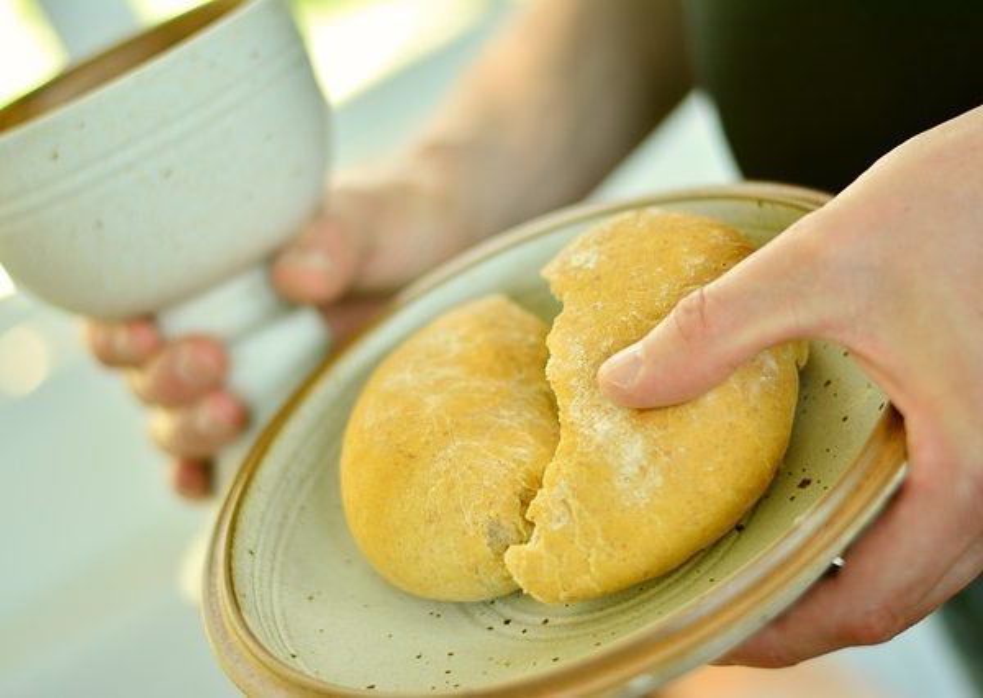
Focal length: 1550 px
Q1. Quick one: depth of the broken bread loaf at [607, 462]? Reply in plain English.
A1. That's 38.2 centimeters.

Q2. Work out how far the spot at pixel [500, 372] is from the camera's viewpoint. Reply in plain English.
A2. 43.4 centimeters or so.

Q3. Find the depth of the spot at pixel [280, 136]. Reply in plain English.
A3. I'd estimate 47.5 centimeters.

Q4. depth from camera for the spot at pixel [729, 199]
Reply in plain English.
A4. The depth is 45.0 centimeters.

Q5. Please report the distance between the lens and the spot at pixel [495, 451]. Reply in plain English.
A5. Maybe 41.0 centimeters.

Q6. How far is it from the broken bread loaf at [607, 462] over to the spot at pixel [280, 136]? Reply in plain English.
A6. About 16.1 centimeters.

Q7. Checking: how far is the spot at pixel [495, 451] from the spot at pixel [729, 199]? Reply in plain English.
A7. The distance is about 10.6 centimeters.

